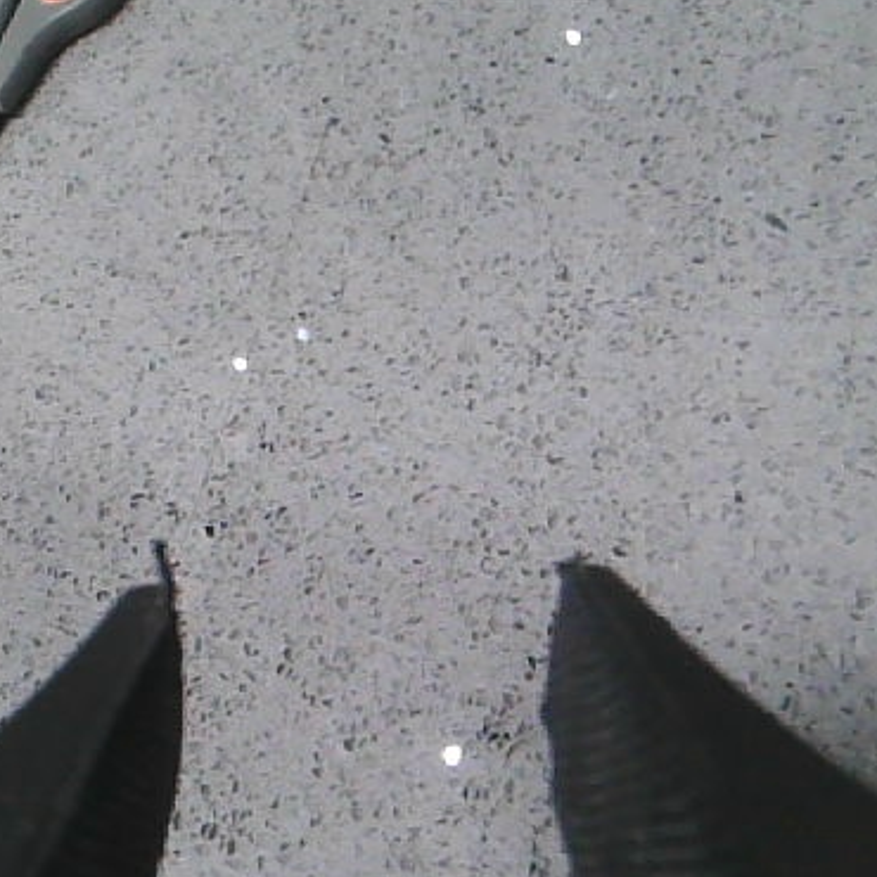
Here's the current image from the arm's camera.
**how far to strafe and how far to raise or lower to aim at the scissors at (39, 3)
(in cm)**
Left by 10.4 cm / up by 4.2 cm

**What's the approach distance from the fingertips to the scissors at (39, 3)? (in cm)**
About 29.4 cm

